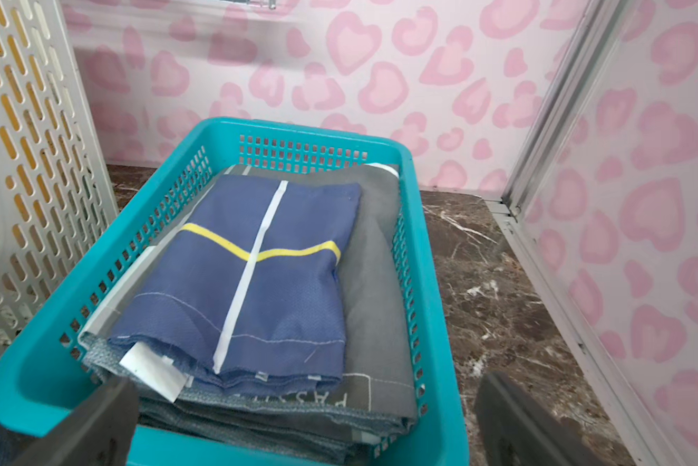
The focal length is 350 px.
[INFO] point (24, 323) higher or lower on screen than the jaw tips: higher
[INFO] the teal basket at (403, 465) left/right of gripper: right
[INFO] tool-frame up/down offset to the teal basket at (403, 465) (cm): 14 down
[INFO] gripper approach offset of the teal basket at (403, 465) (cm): 6
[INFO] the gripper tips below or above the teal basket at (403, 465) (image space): above
